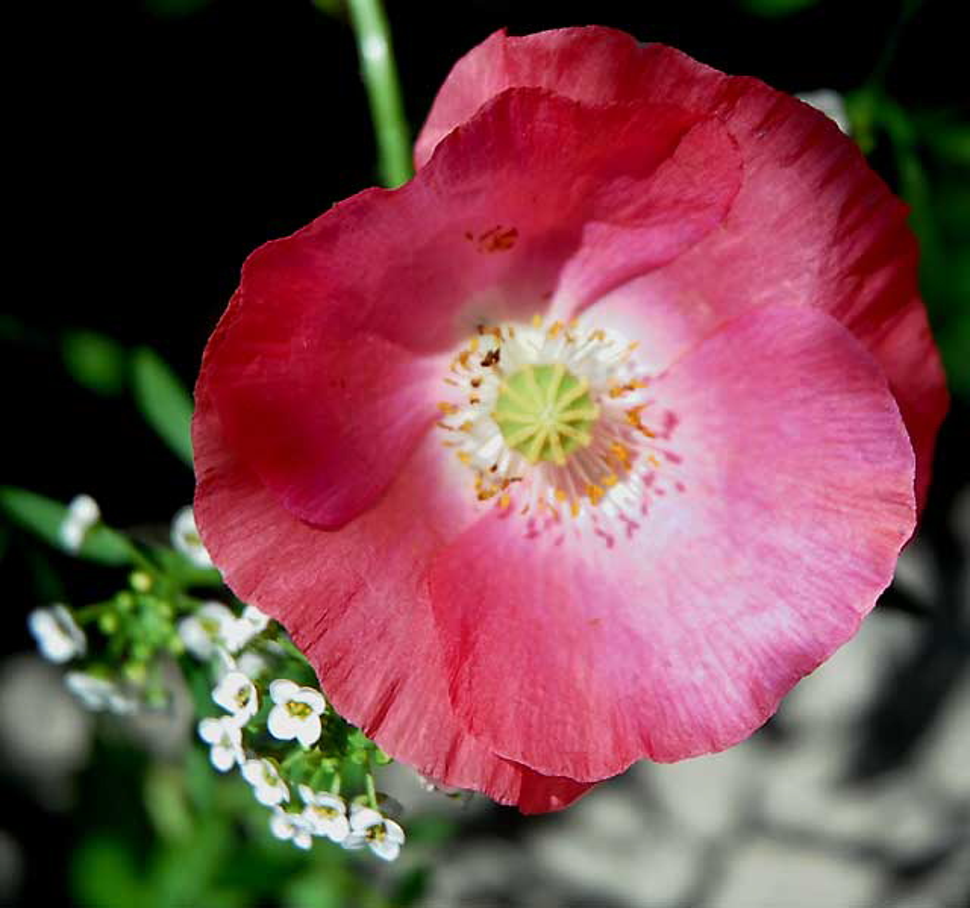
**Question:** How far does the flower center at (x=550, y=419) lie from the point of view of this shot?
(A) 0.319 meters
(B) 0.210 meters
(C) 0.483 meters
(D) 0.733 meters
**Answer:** B

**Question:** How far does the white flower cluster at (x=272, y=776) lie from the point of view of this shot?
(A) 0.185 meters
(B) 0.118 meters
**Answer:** A

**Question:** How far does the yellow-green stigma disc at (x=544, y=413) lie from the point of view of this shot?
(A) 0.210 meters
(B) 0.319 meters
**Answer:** A

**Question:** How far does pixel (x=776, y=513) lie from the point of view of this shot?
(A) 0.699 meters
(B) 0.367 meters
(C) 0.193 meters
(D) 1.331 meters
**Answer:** C

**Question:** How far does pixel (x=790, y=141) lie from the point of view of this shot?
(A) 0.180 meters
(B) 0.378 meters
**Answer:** A

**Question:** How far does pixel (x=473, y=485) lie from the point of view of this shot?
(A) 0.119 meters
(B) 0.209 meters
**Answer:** B

